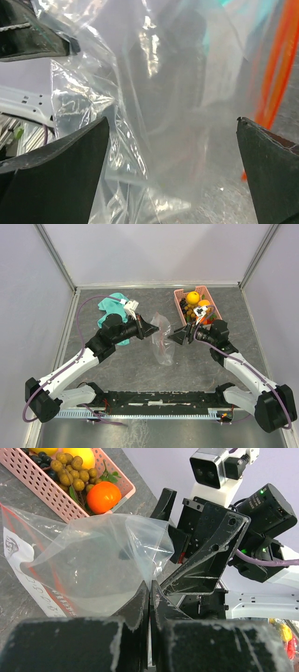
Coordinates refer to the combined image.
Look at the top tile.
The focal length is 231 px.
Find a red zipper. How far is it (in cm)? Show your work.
Pixel: (283, 40)
Endpoints: (274, 40), (297, 46)
Size in pixels = sqrt((297 - 274)**2 + (46 - 40)**2) = 24 px
True size ~ 4.1 cm
Distance = focal length * true size / size in pixels = 231 * 4.1 / 24 = 39.5 cm
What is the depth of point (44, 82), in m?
0.768
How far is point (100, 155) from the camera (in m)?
0.132
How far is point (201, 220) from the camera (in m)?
0.344
